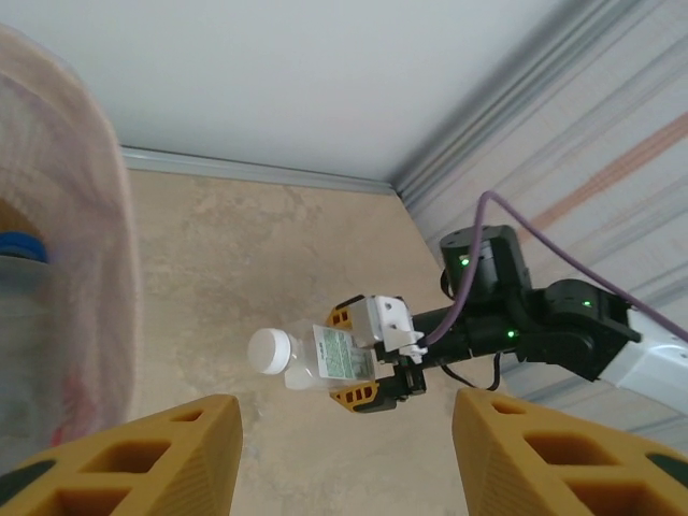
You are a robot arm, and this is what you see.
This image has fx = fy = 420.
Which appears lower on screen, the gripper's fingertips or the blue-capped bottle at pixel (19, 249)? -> In the camera image, the gripper's fingertips appear lower than the blue-capped bottle at pixel (19, 249).
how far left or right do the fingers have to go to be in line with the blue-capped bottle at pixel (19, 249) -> Laterally, the blue-capped bottle at pixel (19, 249) lies away from the gripper tips by 6.9 inches left.
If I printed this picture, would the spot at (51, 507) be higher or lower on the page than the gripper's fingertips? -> The spot at (51, 507) is lower in the picture.
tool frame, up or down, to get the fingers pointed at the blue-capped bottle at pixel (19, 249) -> For pointing at the blue-capped bottle at pixel (19, 249), the required vertical shift in the tool frame is down.
